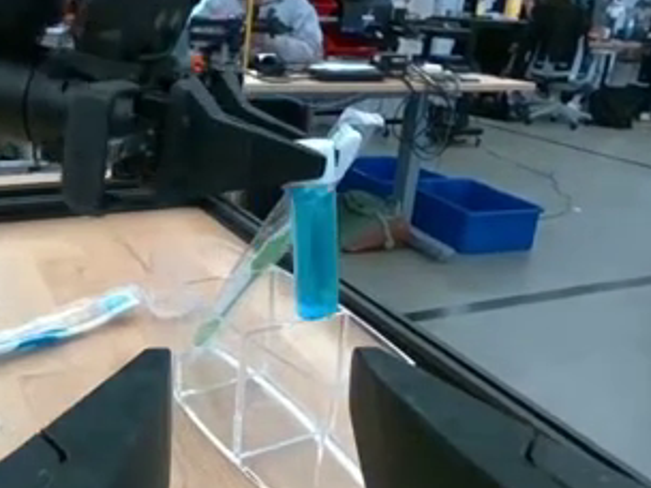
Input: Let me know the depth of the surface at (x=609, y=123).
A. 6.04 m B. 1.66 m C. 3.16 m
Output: A
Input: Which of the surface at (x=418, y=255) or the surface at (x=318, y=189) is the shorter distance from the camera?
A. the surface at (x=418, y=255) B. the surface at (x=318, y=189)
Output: B
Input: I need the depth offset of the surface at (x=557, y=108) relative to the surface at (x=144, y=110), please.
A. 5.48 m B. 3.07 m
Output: A
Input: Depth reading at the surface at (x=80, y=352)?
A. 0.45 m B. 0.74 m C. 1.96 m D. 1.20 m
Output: A
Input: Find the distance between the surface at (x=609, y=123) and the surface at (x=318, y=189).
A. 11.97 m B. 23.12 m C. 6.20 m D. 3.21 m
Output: C
